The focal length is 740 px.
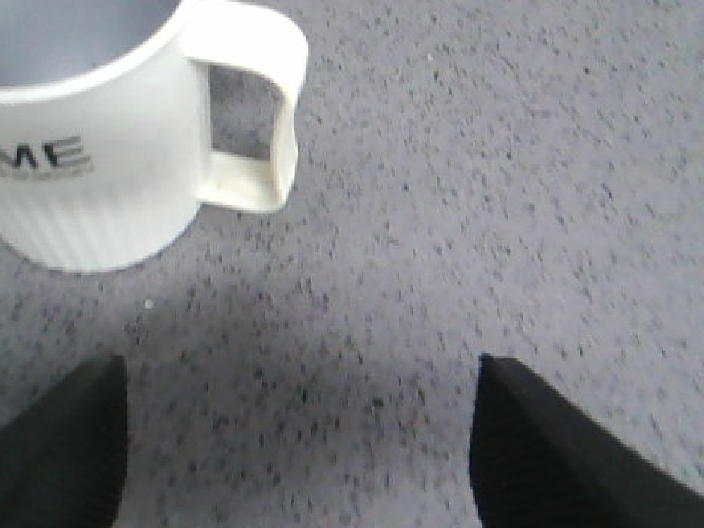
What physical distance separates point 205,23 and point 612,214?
6.39 inches

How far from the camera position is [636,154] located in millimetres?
279

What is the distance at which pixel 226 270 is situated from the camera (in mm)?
242

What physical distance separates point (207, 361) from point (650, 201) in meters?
0.164

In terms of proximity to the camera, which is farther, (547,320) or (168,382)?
(547,320)

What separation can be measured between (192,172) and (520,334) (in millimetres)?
116

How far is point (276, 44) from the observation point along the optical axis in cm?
17.5

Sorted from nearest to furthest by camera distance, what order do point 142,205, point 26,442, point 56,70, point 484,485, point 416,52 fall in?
point 26,442 → point 484,485 → point 142,205 → point 56,70 → point 416,52

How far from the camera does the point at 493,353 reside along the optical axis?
241 millimetres

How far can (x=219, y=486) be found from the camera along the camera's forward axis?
8.41 inches

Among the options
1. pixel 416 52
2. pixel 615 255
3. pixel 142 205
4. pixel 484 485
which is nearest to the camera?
pixel 484 485

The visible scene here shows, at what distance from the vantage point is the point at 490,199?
0.264 m

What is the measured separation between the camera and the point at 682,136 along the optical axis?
0.285m

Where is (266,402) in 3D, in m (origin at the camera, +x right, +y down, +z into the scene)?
(-0.026, 0.042, 0.225)

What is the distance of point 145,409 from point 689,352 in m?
0.172

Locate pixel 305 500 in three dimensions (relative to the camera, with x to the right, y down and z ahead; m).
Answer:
(-0.014, 0.067, 0.216)

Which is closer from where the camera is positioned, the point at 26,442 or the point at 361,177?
the point at 26,442

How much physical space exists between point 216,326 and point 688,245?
163 mm

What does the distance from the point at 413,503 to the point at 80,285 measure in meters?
0.122

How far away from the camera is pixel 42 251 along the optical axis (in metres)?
0.219

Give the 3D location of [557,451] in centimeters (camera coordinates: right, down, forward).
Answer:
(2.3, 2.1, 8.8)

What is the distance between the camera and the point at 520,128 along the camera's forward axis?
0.911ft

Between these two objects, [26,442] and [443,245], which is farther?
[443,245]
